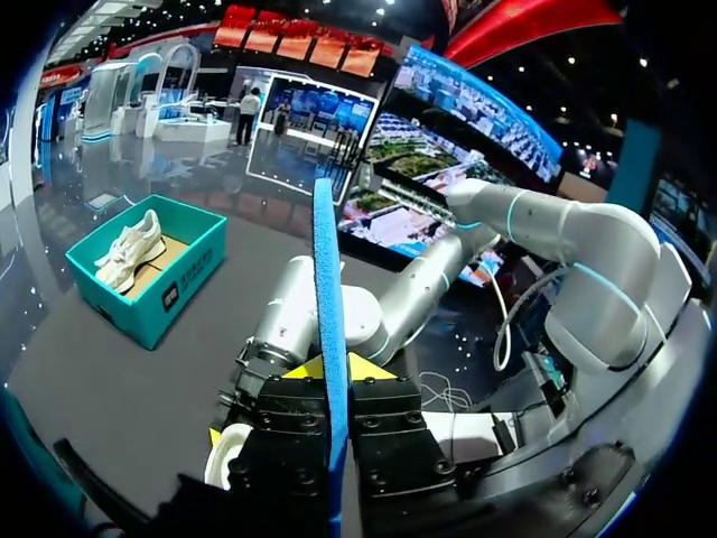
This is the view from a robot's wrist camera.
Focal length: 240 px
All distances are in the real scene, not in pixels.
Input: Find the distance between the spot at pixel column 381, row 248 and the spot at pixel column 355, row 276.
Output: 163 centimeters
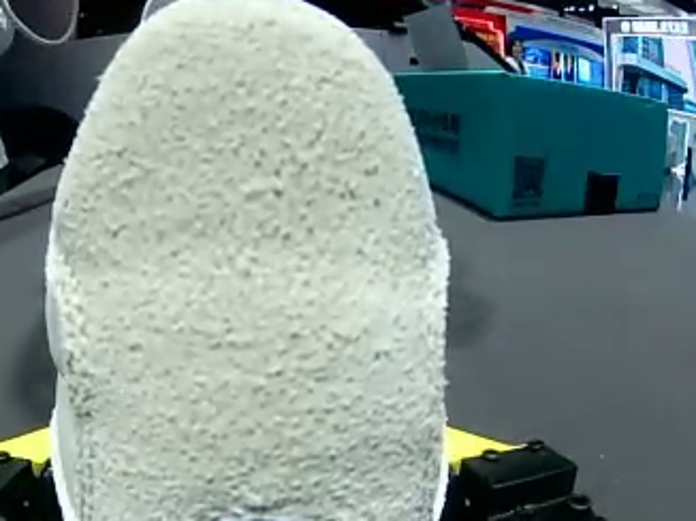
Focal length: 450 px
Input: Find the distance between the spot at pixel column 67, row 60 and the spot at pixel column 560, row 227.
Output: 263 centimeters
